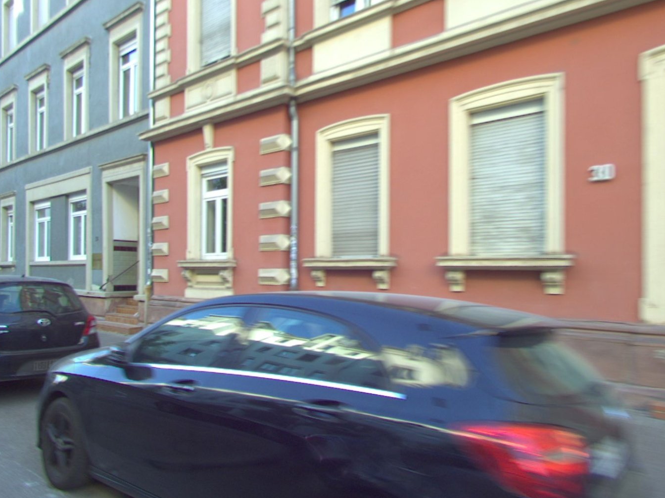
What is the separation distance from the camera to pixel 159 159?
10.1 m

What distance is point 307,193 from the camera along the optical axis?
7.93m

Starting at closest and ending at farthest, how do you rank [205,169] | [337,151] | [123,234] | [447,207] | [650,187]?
[650,187]
[447,207]
[337,151]
[205,169]
[123,234]

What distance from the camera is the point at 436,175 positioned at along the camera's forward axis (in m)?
6.58

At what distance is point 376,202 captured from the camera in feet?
24.0

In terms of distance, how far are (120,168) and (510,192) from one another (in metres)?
8.90

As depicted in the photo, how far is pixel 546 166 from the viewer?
595cm

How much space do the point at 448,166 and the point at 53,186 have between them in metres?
12.0

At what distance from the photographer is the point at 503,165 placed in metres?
6.19

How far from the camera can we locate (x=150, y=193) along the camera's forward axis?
34.4 feet

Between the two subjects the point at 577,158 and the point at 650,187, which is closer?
the point at 650,187

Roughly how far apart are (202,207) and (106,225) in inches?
148

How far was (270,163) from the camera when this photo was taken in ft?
26.7

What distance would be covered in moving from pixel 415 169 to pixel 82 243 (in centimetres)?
1016

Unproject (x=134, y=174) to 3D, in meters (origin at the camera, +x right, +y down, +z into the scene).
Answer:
(-4.54, -1.66, 11.12)

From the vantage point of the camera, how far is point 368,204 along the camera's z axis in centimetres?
739

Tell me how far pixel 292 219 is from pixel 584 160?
4130 millimetres

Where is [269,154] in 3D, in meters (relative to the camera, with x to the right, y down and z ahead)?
(-1.04, -1.52, 8.18)

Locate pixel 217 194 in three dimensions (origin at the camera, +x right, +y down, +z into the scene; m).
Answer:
(-2.19, -1.01, 9.31)

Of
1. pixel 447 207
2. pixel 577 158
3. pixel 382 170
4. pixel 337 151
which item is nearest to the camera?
pixel 577 158

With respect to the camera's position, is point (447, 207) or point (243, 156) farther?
point (243, 156)

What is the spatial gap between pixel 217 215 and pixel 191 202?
669 millimetres

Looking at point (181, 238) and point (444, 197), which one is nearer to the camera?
point (444, 197)
